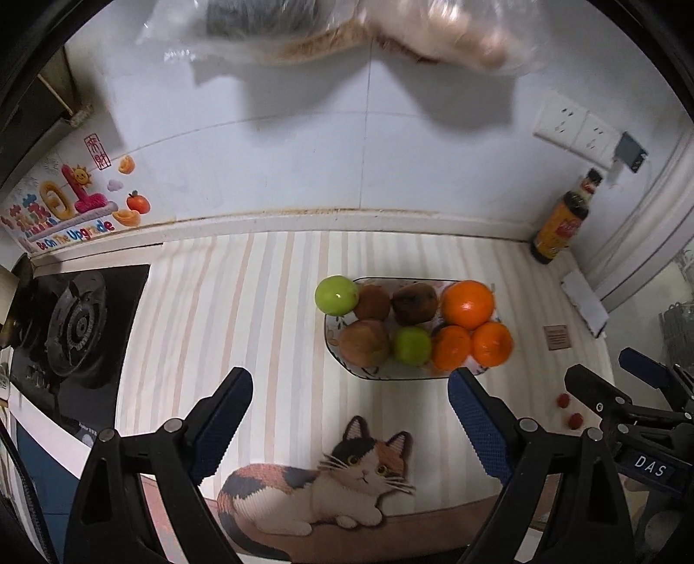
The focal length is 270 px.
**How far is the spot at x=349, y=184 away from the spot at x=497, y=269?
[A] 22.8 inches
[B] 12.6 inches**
[B]

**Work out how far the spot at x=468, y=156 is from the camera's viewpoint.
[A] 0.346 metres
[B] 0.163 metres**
[A]

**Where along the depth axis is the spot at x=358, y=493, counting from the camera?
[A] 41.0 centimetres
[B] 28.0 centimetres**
[B]

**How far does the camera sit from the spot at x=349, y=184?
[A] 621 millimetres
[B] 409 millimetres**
[B]

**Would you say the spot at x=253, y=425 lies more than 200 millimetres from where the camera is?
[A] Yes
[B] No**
[A]

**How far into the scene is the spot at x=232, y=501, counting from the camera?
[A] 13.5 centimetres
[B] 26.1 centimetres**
[B]

